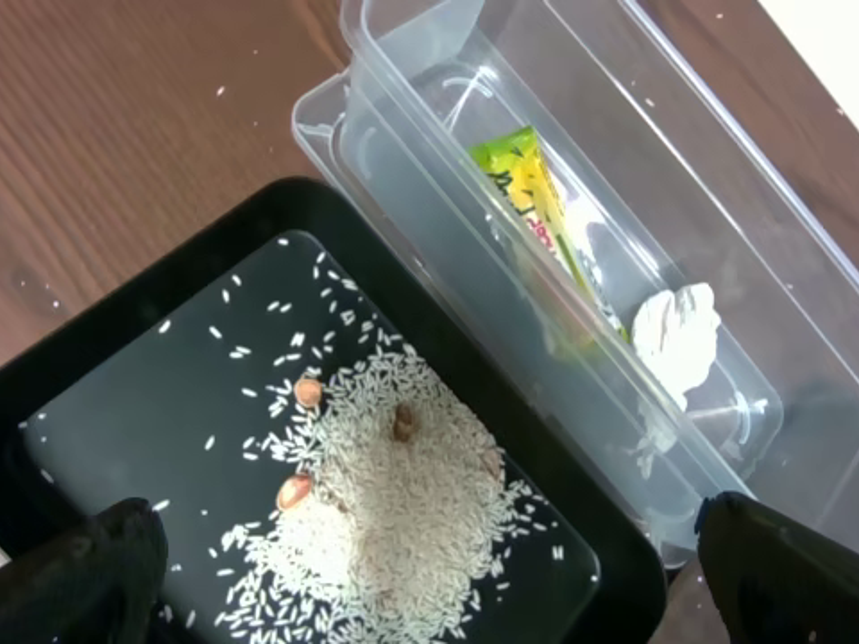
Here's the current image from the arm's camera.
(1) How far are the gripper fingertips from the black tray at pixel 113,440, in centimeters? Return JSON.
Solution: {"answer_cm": 21.4}
